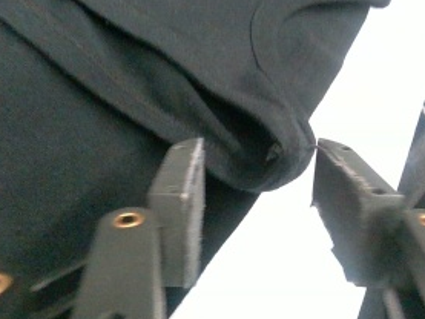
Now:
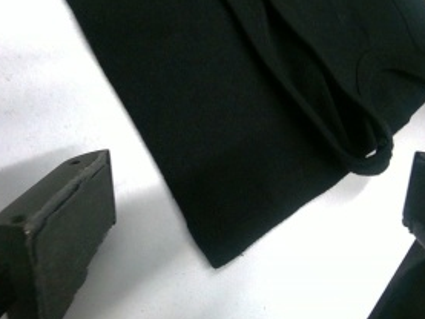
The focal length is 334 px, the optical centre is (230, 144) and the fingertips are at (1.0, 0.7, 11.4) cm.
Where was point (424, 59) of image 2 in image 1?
out of view
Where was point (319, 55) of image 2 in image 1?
[171, 52]
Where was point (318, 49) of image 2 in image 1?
[167, 44]
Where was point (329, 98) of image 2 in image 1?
[201, 105]
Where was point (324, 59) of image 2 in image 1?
[178, 54]
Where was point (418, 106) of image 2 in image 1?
[353, 37]
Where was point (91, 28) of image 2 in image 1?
out of view
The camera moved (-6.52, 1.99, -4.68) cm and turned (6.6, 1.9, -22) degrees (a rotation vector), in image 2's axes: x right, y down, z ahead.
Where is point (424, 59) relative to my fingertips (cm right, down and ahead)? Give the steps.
In image 1: out of view, so can't triangulate
Depth by eye ≈ 29.2 cm
Right of the camera ≈ 17.1 cm
Down from the camera ≈ -7.5 cm
From the fingertips = (right, down, depth) - fingertips = (17.1, -7.5, 29.2) - (1.0, 0.7, 11.4) = (16.1, -8.2, 17.8) cm
Between the fingers? no
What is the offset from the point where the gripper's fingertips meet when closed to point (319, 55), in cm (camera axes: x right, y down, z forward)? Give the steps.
In image 1: (171, 52)
Lens distortion: small
Corrected for the turn = (171, 52) rotated by (-6.6, -1.9, 22) degrees = (192, 74)
Parallax in x = 192 - 319 = -127 px
Pixels from centre = 192 - 230 = -38 px
Depth = (focal length · move right - pixels from centre · move ahead) / parallax = (334 · (-6.52) - (-38) · (-4.68)) / (-127) = (-2177.68 - 177.84) / (-127) = -2355.52 / (-127) = 18.5 cm
Right of the camera = (x - centre x) · depth / focal length = (319 - 230) · 18.5 / 334 = 4.9 cm
Down from the camera = (y - centre y) · depth / focal length = (55 - 144) · 18.5 / 334 = -4.9 cm
From the fingertips = (right, down, depth) - fingertips = (4.9, -4.9, 18.5) - (1.0, 0.7, 11.4) = (3.9, -5.6, 7.1) cm
Between the fingers? no
